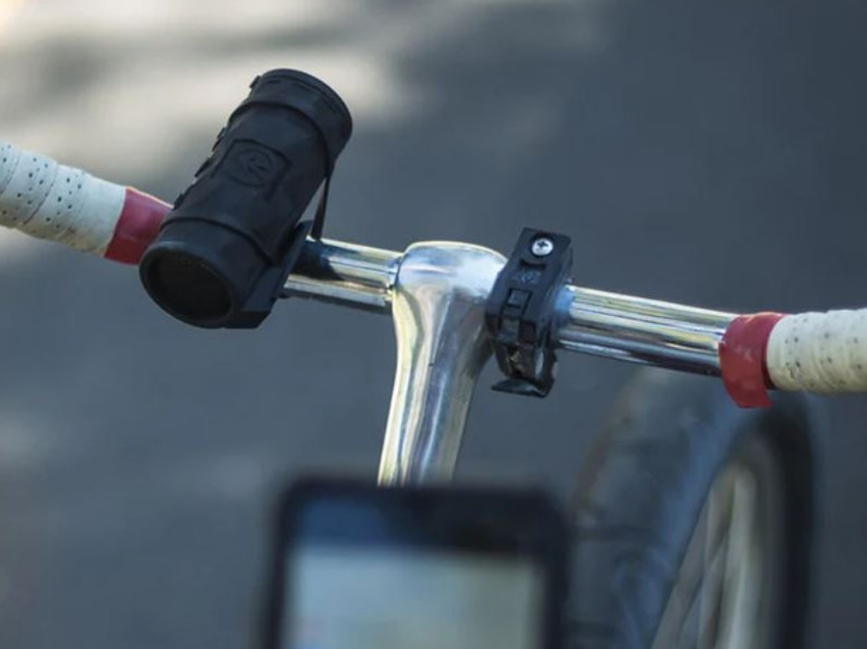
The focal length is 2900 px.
So how far is pixel (146, 426) from the red tape on handlebar seen at (747, 359)? A rough figure will do.
=> I get 0.9m.
The red tape on handlebar seen at (747, 359) closer than 0.46m to the lens?
=> No
Can you tell if pixel (307, 603) is closer to the camera than pixel (713, 260)?
=> Yes
